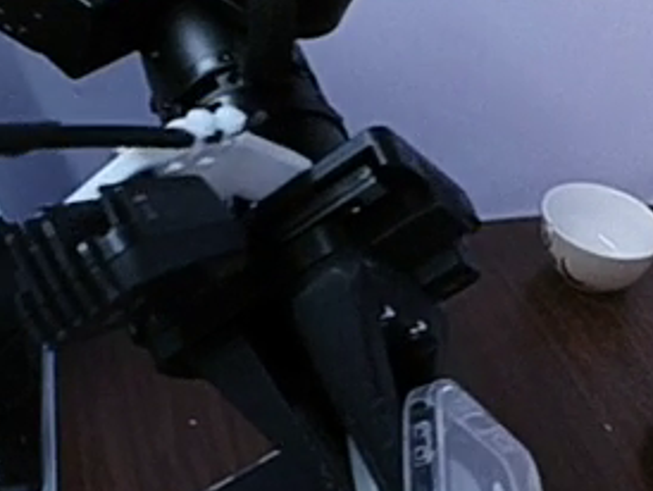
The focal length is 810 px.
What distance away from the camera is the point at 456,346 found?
656 millimetres

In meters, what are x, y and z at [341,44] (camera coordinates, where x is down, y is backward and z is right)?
(-0.181, -0.716, 0.015)

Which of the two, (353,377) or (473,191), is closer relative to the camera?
(353,377)

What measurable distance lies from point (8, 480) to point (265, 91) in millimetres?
382

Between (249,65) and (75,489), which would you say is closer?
(249,65)

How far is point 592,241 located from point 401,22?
0.876 ft

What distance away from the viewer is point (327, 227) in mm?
212

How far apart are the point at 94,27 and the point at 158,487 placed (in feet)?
1.161

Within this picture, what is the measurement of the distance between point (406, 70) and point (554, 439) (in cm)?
36.5

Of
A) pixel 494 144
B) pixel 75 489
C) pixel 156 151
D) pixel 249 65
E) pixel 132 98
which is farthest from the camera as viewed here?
pixel 494 144

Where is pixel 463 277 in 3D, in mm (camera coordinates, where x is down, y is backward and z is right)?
(10, -247, 42)

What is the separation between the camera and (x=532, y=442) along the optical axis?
57.6cm

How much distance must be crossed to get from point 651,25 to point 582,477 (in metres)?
0.491

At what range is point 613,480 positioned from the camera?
550 millimetres

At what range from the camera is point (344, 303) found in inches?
8.01

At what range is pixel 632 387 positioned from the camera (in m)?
0.628

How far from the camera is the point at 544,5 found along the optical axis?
744 mm

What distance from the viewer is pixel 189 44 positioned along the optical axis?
26.8 cm

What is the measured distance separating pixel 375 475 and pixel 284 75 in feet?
0.410

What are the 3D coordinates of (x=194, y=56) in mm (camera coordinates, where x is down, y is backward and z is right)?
(-64, -264, -44)

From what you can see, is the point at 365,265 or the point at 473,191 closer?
the point at 365,265

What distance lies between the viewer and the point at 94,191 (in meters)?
0.153

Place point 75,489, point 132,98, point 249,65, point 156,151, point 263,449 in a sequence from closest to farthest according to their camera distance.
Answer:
point 156,151, point 249,65, point 75,489, point 263,449, point 132,98
